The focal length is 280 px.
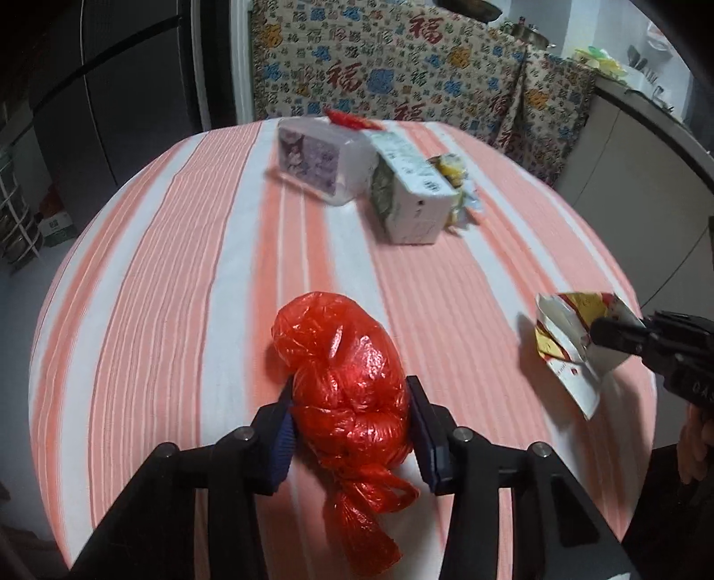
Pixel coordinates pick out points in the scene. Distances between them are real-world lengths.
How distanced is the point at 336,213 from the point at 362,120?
5.99 inches

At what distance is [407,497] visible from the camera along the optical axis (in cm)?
8.1

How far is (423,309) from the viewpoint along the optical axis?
15.9cm

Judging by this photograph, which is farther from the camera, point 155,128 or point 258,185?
point 155,128

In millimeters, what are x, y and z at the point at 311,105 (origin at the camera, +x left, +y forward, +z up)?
(125, 688, 645)

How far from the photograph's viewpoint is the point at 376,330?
0.365 feet

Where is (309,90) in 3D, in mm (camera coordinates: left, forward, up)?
(126, 641, 677)

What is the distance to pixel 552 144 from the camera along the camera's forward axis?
0.590m

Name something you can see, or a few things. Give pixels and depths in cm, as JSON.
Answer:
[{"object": "round striped table", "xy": [179, 268], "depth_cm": 16.0}, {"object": "crumpled red plastic bag", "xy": [344, 366], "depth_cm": 10.0}, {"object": "cartoon label", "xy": [317, 161], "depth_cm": 19.2}]

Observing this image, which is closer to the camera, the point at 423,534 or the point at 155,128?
the point at 423,534

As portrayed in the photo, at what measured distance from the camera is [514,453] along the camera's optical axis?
65 millimetres

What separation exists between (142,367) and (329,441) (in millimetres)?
117

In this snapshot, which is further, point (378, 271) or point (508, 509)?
point (378, 271)

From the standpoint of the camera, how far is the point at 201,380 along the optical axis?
0.399ft

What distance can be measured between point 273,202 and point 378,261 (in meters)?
0.103

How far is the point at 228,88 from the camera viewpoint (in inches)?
21.14

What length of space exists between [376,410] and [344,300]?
49 millimetres

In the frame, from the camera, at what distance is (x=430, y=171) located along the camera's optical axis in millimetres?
171
